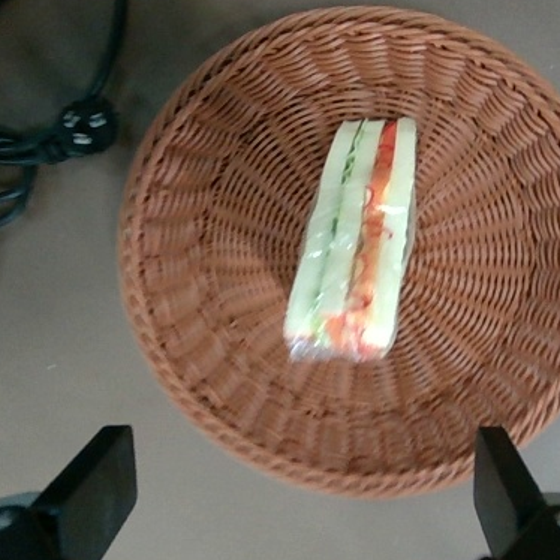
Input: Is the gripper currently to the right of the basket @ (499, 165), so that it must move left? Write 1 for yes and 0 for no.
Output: 0
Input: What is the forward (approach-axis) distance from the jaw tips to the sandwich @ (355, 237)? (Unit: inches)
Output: 5.4 in
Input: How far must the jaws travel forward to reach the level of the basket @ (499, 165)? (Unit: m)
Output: 0.215 m
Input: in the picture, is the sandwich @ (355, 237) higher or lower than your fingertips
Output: Higher
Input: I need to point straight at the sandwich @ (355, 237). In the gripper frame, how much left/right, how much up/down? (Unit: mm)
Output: Right: 14 mm and up: 36 mm
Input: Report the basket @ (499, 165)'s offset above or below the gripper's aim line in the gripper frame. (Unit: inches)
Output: Up: 2.8 in
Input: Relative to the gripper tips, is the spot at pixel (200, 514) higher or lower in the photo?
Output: Lower
